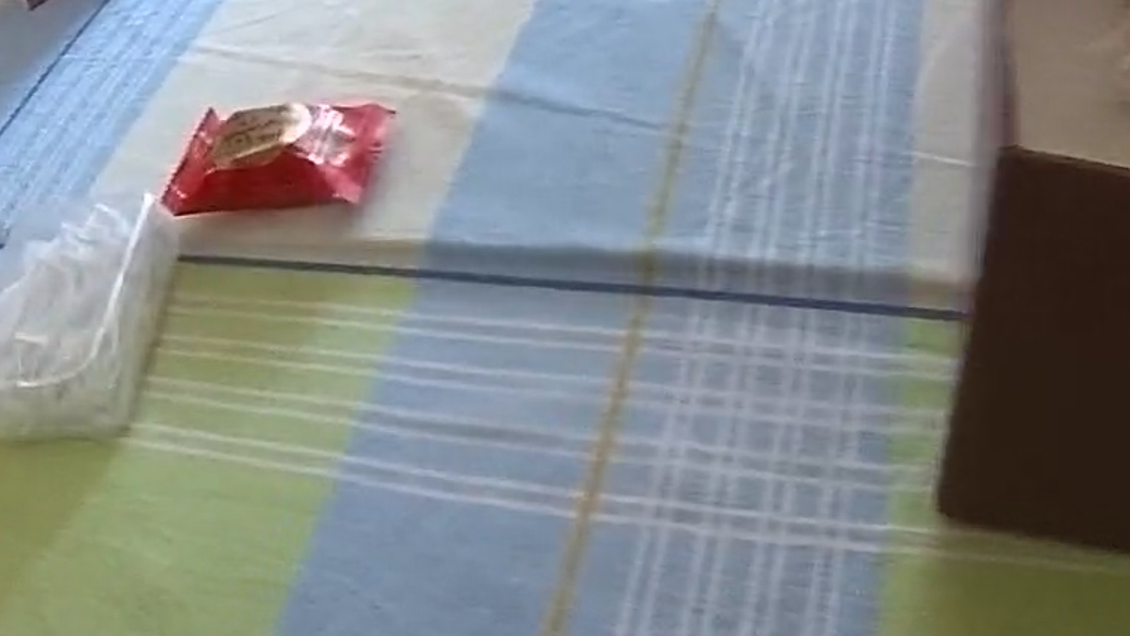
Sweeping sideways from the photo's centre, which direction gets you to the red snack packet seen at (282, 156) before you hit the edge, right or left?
left
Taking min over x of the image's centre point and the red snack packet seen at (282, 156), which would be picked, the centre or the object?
the object
